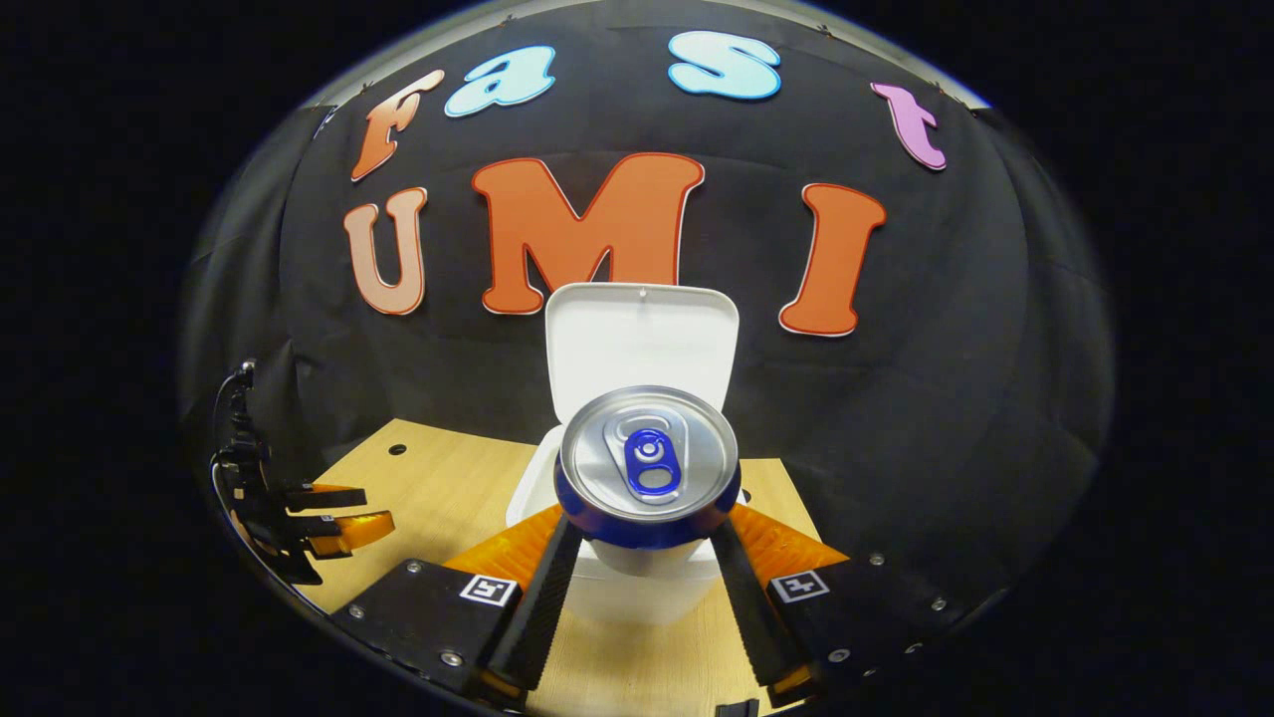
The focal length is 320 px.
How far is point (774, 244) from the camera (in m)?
0.402
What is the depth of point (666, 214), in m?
0.391
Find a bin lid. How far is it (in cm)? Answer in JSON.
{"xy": [639, 335], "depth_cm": 29.9}
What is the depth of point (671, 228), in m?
0.400
